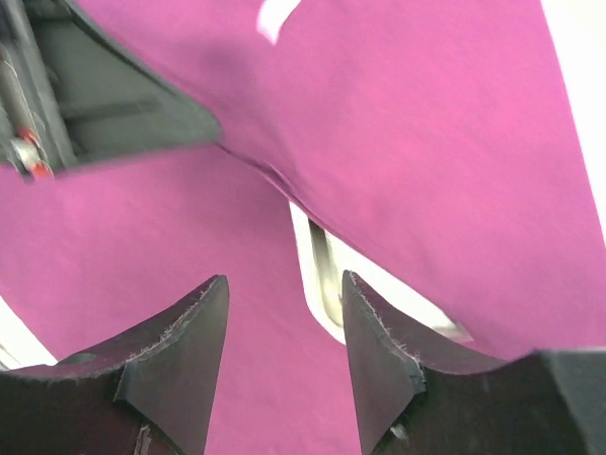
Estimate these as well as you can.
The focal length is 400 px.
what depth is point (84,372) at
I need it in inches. 2.4 in
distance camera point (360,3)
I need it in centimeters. 27.4 cm
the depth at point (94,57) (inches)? 6.8 in
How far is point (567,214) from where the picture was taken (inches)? 9.1 in
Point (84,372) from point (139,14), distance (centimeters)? 37.2 cm
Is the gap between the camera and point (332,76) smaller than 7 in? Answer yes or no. No
